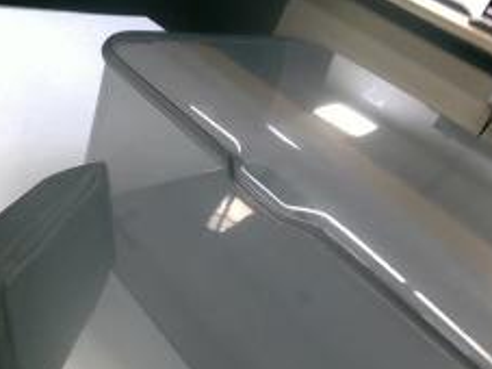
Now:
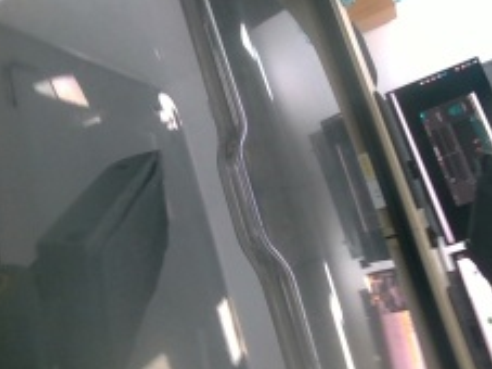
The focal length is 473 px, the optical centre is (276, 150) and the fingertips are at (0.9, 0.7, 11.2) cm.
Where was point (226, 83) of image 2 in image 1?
[209, 129]
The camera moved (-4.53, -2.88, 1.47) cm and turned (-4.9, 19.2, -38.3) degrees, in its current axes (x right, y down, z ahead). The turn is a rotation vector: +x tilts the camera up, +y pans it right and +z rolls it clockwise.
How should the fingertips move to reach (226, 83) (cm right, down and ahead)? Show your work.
Match in image 1: (209, 129)
Lens distortion: small
With the camera's turn undone = (209, 129) rotated by (4.9, -19.2, 38.3) degrees = (90, -10)
Disparity in x = 90 - 226 = -136 px
Pixels from centre = 90 - 276 = -186 px
Depth = (focal length * move right - pixels from centre * move ahead) / disparity = (473 * (-4.53) - (-186) * 1.47) / (-136) = (-2142.69 - (-273.42)) / (-136) = -1869.27 / (-136) = 13.7 cm
Right of the camera = (x - centre x) * depth / focal length = (226 - 276) * 13.7 / 473 = -1.4 cm
Down from the camera = (y - centre y) * depth / focal length = (83 - 150) * 13.7 / 473 = -1.9 cm
From the fingertips = (right, down, depth) - fingertips = (-1.4, -1.9, 13.7) - (0.9, 0.7, 11.2) = (-2.3, -2.6, 2.5) cm
Would the fingertips close on that exact spot? no
